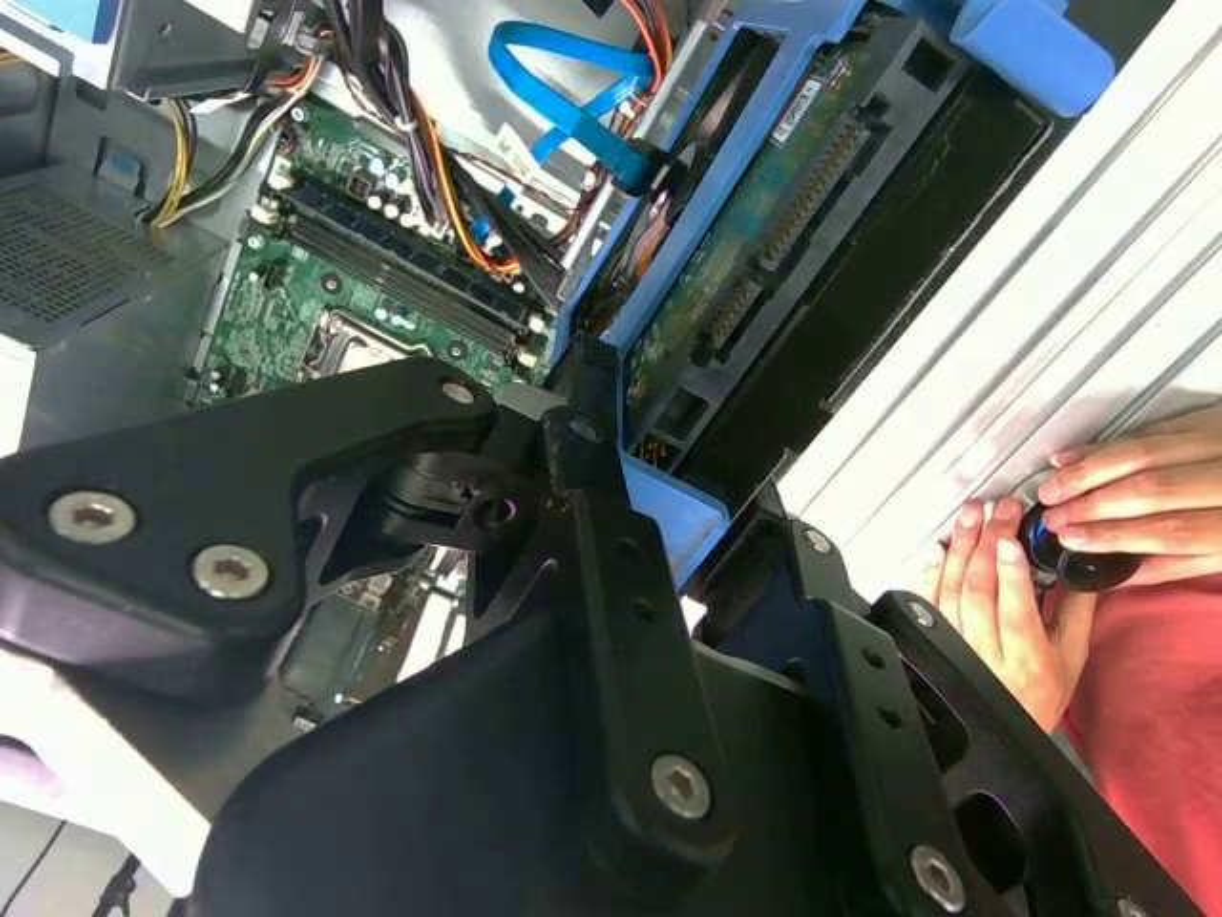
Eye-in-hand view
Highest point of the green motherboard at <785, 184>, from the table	0.29 m.
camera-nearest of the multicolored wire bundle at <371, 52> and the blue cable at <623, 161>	The blue cable.
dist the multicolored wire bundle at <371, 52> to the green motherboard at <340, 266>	0.13 m.
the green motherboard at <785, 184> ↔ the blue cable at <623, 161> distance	0.10 m.
